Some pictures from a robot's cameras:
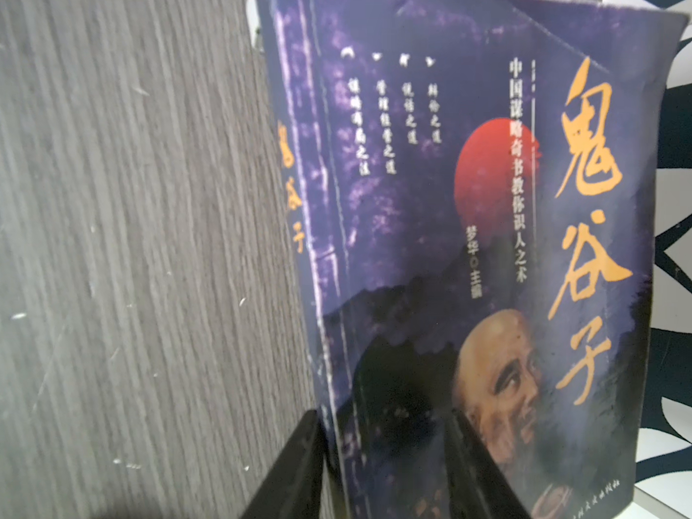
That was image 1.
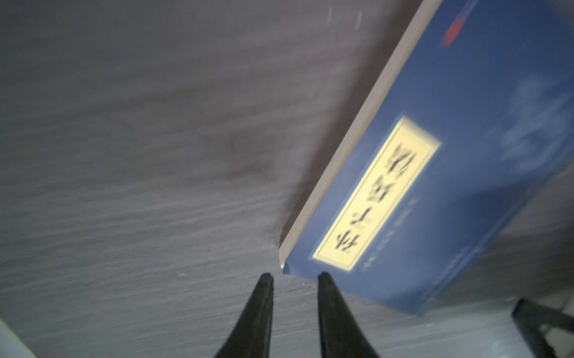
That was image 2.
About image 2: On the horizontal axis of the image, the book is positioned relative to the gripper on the right.
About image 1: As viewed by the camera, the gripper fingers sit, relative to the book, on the left.
